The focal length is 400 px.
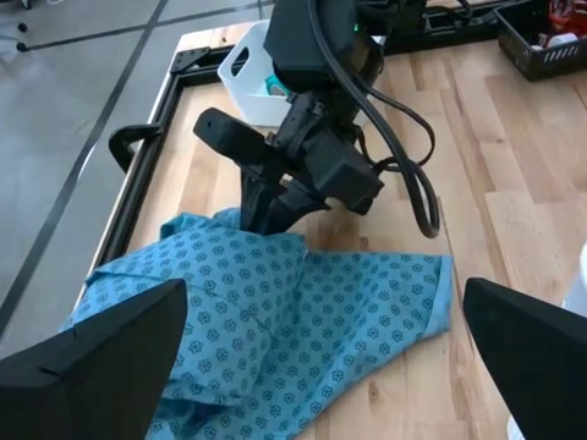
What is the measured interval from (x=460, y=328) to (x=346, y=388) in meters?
0.107

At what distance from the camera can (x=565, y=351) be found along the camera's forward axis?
2.83 inches

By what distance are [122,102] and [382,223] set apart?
2.214m

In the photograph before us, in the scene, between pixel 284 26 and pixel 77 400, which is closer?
pixel 77 400

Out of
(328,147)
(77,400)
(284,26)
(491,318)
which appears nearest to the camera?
(77,400)

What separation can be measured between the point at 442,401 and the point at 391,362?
4.6 centimetres

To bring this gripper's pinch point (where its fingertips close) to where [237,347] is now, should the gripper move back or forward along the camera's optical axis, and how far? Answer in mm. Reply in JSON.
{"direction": "forward", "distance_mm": 183}

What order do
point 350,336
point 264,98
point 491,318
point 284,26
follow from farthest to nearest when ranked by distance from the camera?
1. point 264,98
2. point 350,336
3. point 284,26
4. point 491,318

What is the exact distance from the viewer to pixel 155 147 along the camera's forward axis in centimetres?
54.2

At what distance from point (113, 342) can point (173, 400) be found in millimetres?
260

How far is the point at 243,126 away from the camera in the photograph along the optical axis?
0.295 m

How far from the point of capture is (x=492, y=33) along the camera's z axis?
55.0 centimetres

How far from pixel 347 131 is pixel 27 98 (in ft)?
9.342

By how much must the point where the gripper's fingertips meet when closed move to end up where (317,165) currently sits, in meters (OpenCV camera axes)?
(0.008, -0.062, 0.194)

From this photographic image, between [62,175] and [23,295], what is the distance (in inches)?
26.12

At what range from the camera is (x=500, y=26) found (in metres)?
0.507

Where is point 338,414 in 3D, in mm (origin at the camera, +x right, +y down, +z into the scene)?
(35, 153, 307)

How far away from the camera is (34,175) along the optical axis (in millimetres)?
1981

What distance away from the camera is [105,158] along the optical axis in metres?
1.950

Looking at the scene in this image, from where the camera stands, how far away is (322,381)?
31.7cm

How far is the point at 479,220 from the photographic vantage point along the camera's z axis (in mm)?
389

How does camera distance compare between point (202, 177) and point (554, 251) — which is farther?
point (202, 177)

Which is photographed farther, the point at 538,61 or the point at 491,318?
the point at 538,61

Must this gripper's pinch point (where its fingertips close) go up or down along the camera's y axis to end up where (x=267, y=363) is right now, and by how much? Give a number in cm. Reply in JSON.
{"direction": "down", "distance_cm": 9.8}

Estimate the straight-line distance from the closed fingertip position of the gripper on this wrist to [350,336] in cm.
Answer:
23.7

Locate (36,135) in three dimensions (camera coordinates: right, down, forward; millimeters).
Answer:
(-1450, -479, 2209)

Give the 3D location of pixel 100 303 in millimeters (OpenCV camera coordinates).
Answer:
(-147, 64, 299)
